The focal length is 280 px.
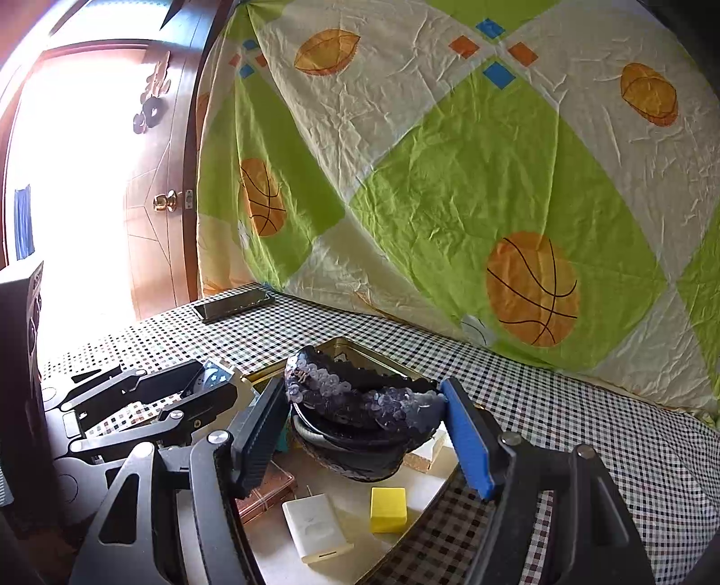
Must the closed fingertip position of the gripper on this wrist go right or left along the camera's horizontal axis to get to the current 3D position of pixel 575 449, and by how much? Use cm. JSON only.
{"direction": "right", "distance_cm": 6.7}

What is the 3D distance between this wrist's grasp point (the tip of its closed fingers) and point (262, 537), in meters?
0.148

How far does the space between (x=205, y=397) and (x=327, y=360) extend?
81 millimetres

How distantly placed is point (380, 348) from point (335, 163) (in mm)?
312

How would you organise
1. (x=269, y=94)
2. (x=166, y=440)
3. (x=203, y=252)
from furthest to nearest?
(x=203, y=252) → (x=269, y=94) → (x=166, y=440)

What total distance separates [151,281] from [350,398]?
1.096 m

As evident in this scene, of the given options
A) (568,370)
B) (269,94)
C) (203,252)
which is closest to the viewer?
(568,370)

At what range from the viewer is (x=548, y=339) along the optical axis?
34.1cm

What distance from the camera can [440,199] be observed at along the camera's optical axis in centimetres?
35.7

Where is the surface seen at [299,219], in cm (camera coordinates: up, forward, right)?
(16.8, 48.9, -12.0)

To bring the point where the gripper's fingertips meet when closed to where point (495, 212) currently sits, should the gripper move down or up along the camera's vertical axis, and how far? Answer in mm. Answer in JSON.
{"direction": "up", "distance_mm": 168}

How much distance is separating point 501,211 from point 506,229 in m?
0.025

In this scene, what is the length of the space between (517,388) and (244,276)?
620mm

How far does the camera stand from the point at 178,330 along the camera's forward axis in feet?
1.301

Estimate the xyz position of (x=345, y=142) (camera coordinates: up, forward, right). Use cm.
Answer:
(27.0, 38.8, -2.9)

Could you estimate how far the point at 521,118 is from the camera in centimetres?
26.0

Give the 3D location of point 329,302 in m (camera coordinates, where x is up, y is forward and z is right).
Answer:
(0.015, 0.527, -0.064)

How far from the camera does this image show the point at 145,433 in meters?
0.089

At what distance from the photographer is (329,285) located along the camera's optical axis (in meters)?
0.516

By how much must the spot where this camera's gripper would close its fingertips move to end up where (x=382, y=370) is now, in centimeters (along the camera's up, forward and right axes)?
(-3.2, 18.1, 2.0)

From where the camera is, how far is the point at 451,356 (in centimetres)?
40.8

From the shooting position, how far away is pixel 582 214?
0.266 meters

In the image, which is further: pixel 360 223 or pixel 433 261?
pixel 360 223

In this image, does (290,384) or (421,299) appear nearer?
(290,384)

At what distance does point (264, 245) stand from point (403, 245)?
0.283m

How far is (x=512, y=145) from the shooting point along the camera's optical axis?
282 mm
